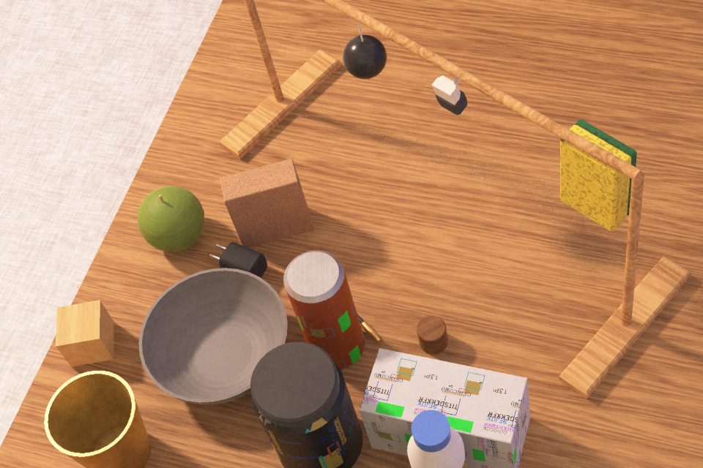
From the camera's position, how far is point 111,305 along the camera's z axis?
1199 millimetres

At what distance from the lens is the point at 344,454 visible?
1.032 m

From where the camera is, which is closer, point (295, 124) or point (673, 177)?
point (673, 177)

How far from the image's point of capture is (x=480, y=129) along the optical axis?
125.1 cm

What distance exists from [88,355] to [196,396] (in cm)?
12.3

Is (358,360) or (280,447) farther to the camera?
(358,360)

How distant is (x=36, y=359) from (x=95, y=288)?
2.853 ft

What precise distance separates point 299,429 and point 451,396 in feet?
0.432

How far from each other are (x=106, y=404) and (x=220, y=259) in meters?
0.183

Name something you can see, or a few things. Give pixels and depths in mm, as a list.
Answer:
- cylinder (432,335): 1095 mm
- cube (85,333): 1134 mm

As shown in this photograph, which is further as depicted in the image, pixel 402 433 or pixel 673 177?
pixel 673 177

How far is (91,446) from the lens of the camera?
43.53 inches

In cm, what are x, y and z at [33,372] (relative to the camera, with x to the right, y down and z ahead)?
(-53.5, 23.3, 201.1)

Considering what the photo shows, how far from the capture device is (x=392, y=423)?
100.8 centimetres

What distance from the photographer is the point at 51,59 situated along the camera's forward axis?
94.89 inches

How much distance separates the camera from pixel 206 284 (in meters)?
1.157

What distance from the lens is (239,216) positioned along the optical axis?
3.826ft

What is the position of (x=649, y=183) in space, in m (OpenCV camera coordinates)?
(0.295, -0.050, 1.182)
